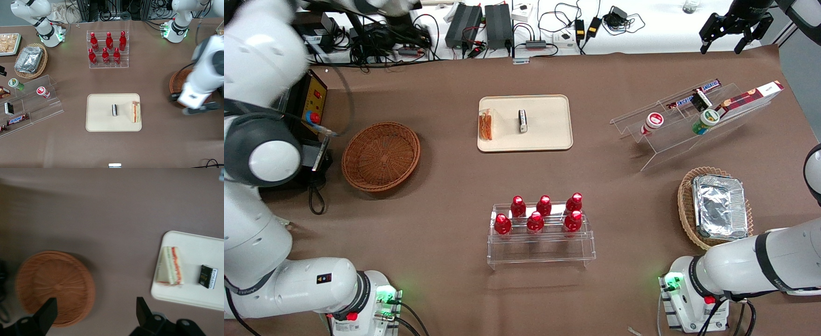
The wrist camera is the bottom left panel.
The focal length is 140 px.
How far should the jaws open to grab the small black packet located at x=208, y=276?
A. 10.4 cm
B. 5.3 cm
B
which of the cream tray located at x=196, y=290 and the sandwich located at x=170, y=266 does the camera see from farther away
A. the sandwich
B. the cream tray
B
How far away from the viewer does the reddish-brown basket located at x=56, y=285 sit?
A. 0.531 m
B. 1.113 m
A
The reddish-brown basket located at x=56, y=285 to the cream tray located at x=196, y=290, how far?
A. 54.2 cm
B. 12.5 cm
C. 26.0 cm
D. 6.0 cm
A
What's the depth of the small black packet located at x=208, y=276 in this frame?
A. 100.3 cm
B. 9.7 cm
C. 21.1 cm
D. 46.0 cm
D
